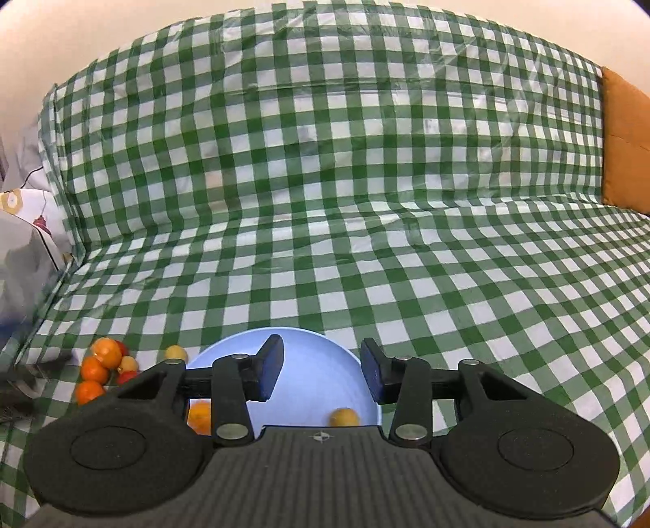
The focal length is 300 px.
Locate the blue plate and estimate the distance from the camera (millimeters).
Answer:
(317, 390), 286 millimeters

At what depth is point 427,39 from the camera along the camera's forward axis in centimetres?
45.7

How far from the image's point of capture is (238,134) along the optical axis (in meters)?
0.510

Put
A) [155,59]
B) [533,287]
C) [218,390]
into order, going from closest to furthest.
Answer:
[218,390]
[533,287]
[155,59]

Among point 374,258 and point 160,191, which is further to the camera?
point 160,191

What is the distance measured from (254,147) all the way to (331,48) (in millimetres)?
245

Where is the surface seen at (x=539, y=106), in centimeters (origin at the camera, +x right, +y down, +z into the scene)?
(52.9, -40.3, 51.4)

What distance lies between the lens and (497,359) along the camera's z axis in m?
0.296

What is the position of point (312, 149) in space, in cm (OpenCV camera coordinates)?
(-1.9, -23.0, 53.9)

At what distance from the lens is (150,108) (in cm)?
46.2

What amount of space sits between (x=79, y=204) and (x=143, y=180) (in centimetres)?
17.4

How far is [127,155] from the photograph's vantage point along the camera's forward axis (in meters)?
0.482

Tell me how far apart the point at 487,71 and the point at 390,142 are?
30.3cm

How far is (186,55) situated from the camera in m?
0.426

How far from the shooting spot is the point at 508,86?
1.629 ft

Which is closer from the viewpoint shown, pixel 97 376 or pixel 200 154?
pixel 97 376

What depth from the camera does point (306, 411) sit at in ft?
0.883

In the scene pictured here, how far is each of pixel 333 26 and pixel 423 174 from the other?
0.354 metres
